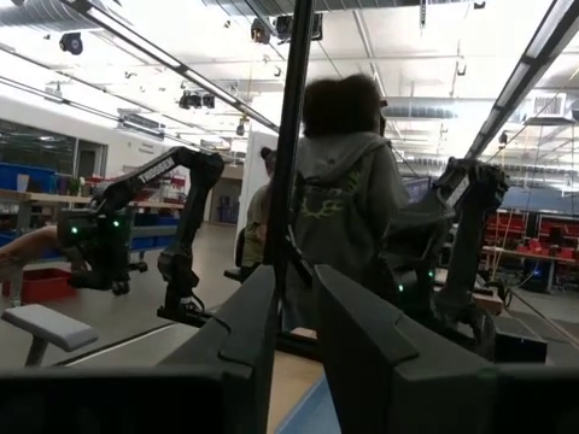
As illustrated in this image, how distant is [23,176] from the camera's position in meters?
2.678

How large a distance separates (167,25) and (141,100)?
185.1 cm

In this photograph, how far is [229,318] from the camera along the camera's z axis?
0.236 feet

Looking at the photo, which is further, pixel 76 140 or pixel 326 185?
pixel 76 140

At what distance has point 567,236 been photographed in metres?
4.798

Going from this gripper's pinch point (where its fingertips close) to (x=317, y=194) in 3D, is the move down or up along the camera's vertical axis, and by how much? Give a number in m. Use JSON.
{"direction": "up", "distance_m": 0.072}

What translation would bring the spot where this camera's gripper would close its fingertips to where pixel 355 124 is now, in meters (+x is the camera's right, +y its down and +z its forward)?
(0.159, -0.248, 0.874)

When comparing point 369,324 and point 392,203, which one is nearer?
point 369,324

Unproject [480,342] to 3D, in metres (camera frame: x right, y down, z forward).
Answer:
(0.322, 0.213, 0.682)

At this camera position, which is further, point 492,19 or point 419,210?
point 492,19

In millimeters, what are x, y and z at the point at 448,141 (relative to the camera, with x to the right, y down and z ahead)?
(1911, -916, 4853)

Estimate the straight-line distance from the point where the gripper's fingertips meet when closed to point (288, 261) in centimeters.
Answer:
70.6

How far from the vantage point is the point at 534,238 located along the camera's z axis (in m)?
4.852

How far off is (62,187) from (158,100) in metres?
2.391

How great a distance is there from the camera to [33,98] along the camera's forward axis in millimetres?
4476

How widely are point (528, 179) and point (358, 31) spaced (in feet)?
9.429

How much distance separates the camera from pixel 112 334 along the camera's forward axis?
2866 millimetres

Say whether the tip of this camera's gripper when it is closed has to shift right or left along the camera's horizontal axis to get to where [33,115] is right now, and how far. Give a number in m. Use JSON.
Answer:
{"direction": "left", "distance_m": 3.110}

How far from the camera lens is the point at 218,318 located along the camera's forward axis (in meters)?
0.070

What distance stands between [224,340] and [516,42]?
415.7cm

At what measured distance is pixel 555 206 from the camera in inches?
190.07

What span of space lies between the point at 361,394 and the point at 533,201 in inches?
220.56

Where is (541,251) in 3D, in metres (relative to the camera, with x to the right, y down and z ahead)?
(2.982, 0.407, 4.834)

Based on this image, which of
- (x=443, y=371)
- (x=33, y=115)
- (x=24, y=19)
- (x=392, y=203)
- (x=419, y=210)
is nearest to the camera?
(x=443, y=371)

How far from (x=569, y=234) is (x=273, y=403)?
17.574ft

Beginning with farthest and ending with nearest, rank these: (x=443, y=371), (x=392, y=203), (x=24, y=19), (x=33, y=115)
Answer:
(x=33, y=115) → (x=24, y=19) → (x=392, y=203) → (x=443, y=371)

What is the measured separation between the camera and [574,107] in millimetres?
4281
